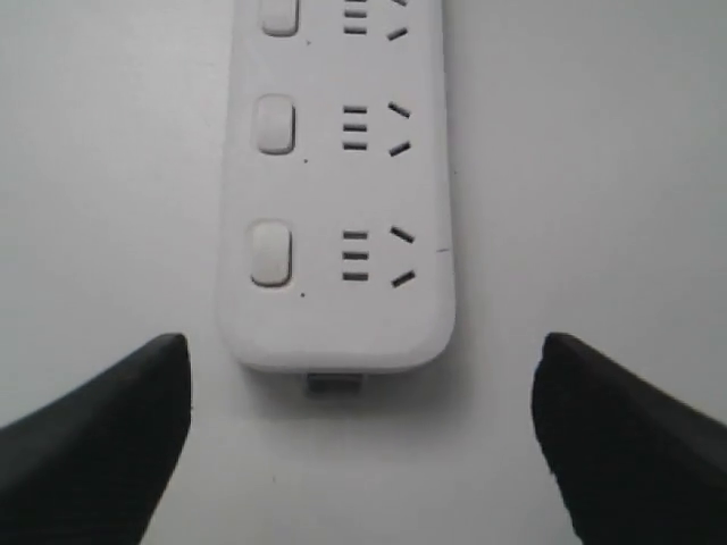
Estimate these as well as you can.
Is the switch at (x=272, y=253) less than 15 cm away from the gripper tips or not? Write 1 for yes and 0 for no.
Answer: 1
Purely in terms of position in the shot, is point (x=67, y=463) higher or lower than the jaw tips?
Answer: lower
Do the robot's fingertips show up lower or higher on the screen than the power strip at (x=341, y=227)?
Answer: lower
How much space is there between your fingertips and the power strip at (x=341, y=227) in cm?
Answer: 6.5
